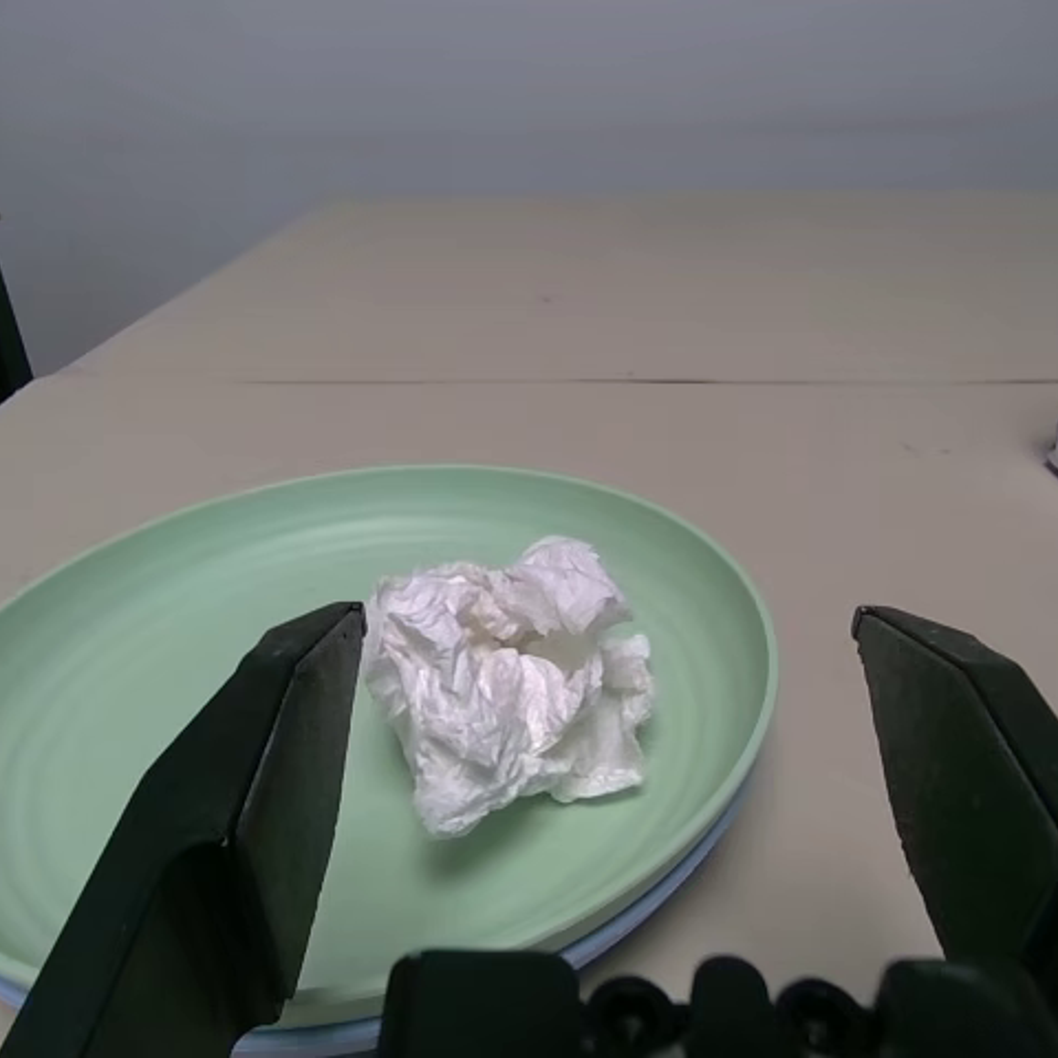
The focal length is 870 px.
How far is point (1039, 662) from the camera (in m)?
0.233
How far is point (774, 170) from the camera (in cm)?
117.8
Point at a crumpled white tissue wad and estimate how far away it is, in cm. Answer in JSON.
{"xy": [503, 704], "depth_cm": 15.4}
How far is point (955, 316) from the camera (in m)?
0.514
